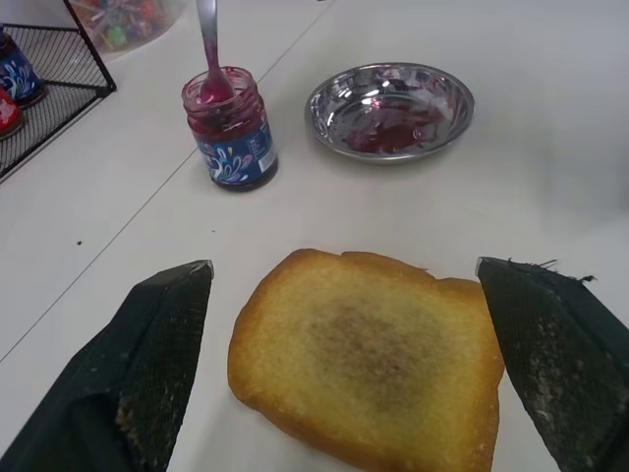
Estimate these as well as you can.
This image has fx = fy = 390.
pixel <172, 420> camera range: 7.4 cm
3D distance between pixel <279, 189> and the spoon seen at <208, 55>: 10.8 cm
depth at the spoon seen at <208, 55>: 25.9 cm
lens-to-pixel <242, 322> distance: 22.3 cm
more distant: pixel <36, 356> or pixel <471, 448>: Pixel <36, 356>
depth to pixel <411, 350>: 19.8 cm
depth at pixel <279, 346>: 21.1 cm
